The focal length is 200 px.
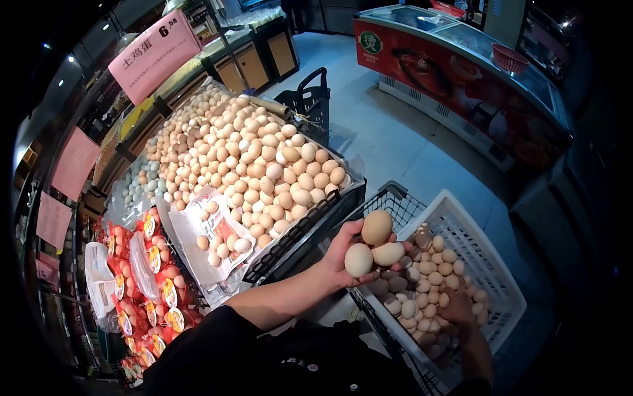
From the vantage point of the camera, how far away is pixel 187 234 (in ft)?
2.001

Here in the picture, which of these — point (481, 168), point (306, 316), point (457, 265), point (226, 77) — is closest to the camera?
point (457, 265)

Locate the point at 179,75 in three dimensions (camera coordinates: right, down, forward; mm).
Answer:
(-1370, -1136, 1378)

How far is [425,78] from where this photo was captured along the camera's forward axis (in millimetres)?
1221

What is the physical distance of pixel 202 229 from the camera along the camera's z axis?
0.660 metres

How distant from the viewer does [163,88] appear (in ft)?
4.474

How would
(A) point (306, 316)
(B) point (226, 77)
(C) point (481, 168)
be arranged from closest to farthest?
(A) point (306, 316), (C) point (481, 168), (B) point (226, 77)

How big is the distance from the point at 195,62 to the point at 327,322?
2420 mm

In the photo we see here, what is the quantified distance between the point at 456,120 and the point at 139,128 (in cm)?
273.2

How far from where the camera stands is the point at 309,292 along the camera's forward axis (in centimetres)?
29.2

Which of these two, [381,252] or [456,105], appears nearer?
[381,252]

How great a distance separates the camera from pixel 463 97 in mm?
1053

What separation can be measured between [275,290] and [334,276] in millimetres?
98

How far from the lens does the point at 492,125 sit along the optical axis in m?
1.006

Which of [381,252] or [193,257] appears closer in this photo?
[381,252]

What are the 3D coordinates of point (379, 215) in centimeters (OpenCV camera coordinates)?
(8.1, 3.2, 26.4)

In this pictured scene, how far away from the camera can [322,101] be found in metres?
1.130

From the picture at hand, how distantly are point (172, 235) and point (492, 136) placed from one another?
6.698ft

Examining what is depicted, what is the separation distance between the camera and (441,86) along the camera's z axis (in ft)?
3.841

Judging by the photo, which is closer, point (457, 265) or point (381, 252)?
point (381, 252)

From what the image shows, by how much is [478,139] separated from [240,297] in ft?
6.144

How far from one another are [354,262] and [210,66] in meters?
2.056

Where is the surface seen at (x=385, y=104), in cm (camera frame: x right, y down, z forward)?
(63.1, -82.6, 172.9)
